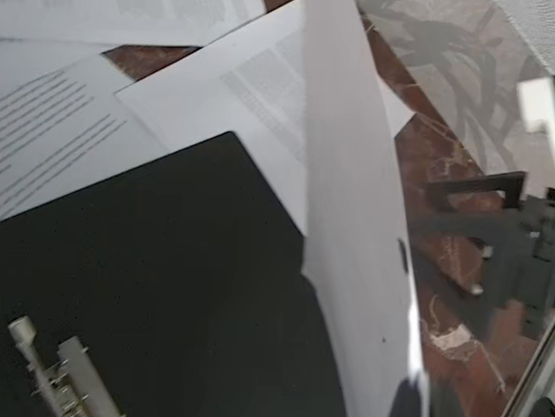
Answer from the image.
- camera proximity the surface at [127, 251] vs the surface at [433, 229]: the surface at [433, 229]
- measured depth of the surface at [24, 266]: 17.3 inches
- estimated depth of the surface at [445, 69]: 29.0 inches
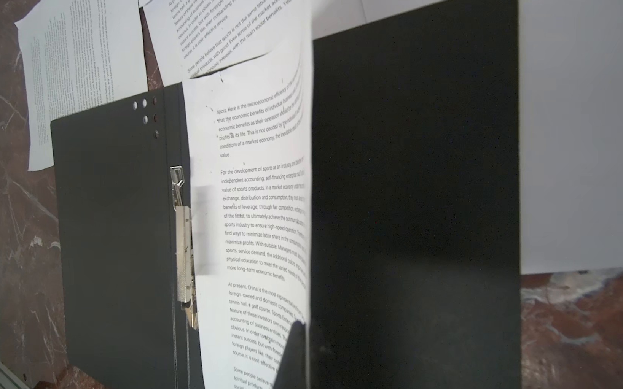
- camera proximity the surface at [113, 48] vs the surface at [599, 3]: the surface at [599, 3]
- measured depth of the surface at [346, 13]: 6.0 inches
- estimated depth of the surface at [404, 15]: 5.4 inches
